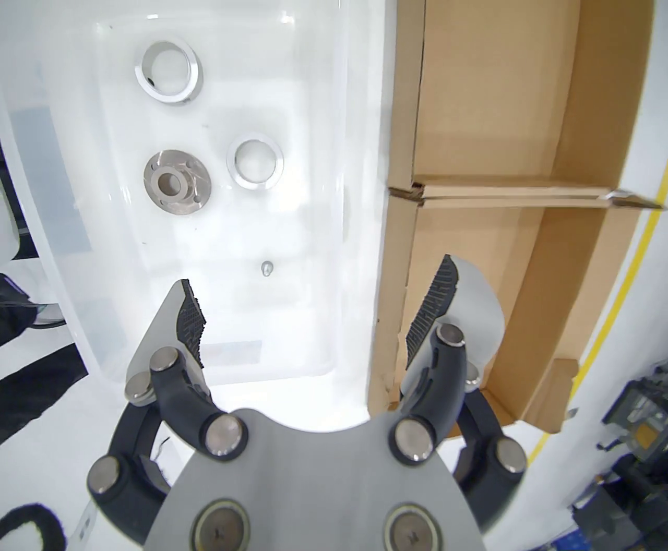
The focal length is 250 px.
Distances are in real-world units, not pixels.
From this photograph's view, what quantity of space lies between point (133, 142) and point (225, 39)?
0.115m

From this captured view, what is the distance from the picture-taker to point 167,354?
8.0 cm

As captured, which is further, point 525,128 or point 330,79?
point 525,128

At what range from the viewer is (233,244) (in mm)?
258

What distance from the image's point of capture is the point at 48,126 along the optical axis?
0.645 ft

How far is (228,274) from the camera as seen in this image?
0.885 feet

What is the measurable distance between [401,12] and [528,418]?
51.6 centimetres

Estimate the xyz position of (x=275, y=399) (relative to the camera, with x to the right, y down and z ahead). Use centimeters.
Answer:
(-6.4, 18.7, 35.0)

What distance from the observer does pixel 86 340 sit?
0.182m

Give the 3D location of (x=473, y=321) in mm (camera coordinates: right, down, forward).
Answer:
(53, 19, 86)

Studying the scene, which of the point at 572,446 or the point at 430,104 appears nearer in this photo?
the point at 430,104

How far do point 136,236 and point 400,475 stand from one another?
0.929 ft

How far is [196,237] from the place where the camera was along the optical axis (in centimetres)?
25.0

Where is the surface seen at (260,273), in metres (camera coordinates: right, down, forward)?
(-0.067, 0.009, 0.274)

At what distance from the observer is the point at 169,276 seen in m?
0.263

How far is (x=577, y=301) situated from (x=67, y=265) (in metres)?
0.491

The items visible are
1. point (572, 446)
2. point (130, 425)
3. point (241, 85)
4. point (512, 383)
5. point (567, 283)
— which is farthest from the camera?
point (572, 446)

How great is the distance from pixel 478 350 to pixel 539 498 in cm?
409.8

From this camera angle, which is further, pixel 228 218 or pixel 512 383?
pixel 512 383

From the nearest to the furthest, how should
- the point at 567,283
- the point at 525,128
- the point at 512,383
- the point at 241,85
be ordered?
the point at 241,85 → the point at 525,128 → the point at 567,283 → the point at 512,383

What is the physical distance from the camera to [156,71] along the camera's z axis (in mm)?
191

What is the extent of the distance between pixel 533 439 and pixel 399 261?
264.5 centimetres

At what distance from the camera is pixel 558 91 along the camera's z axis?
23.7 centimetres
